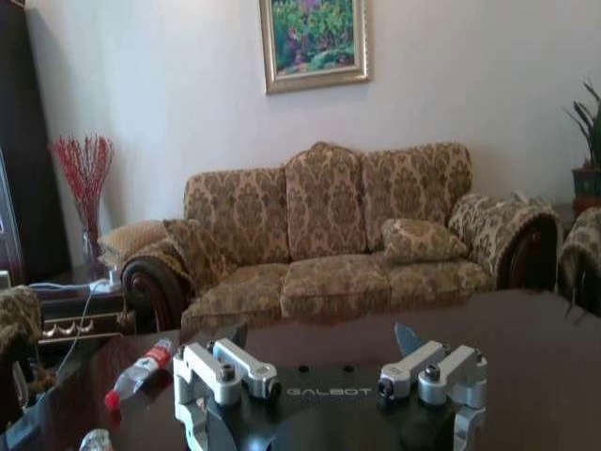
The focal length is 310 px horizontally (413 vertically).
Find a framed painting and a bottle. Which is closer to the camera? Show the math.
Framed painting: at (314, 38), depth ≈ 228.2 cm
Bottle: at (157, 357), depth ≈ 89.8 cm
Comparison: 89.8 < 228.2
Closer: bottle
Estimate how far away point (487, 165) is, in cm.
235.0
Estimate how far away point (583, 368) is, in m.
0.736
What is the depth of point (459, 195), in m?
2.048
